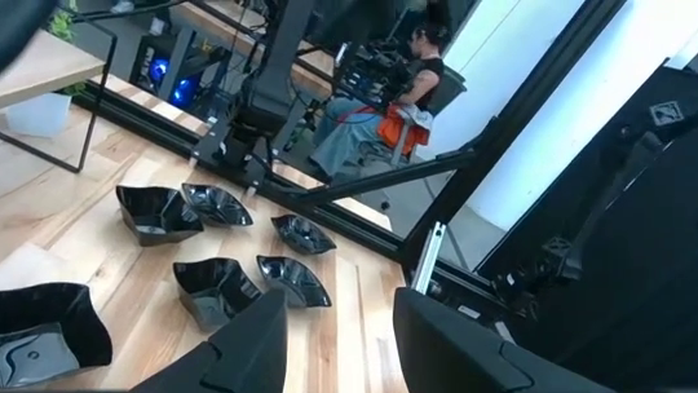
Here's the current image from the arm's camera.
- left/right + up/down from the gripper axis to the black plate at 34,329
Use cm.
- Move the gripper 22.8 cm to the left and 12.8 cm down.
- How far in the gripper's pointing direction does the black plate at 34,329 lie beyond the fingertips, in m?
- Approximately 0.191 m.
